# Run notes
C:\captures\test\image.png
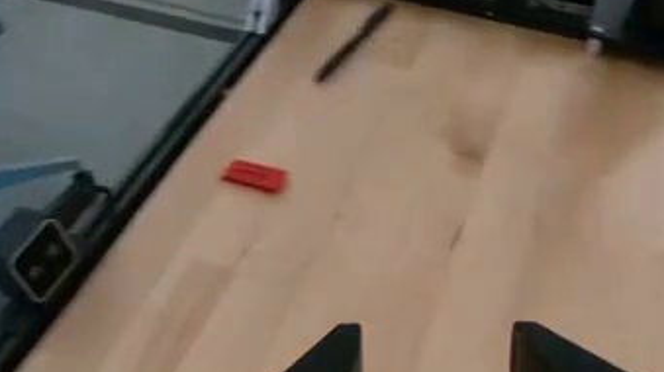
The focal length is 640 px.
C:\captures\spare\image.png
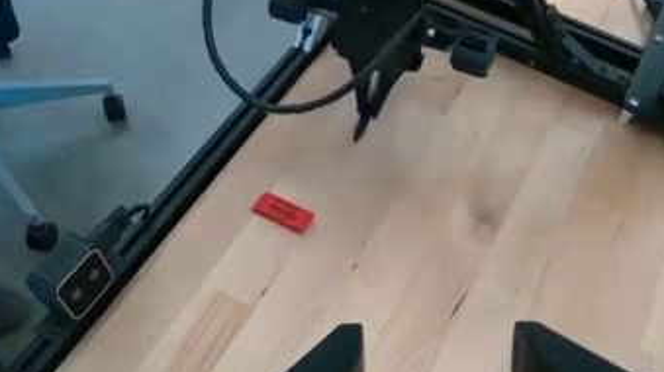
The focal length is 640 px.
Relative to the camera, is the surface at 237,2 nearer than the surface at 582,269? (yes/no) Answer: No.
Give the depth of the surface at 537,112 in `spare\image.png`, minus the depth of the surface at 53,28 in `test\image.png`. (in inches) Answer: -60.0
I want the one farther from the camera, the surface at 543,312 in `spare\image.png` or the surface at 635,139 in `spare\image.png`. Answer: surface at 635,139 in `spare\image.png`
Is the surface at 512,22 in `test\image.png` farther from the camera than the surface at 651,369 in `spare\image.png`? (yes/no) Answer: Yes.
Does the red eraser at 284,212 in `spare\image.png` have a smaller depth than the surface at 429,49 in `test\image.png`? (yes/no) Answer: Yes.
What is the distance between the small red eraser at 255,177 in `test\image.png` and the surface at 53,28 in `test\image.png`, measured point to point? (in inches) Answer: 74.8
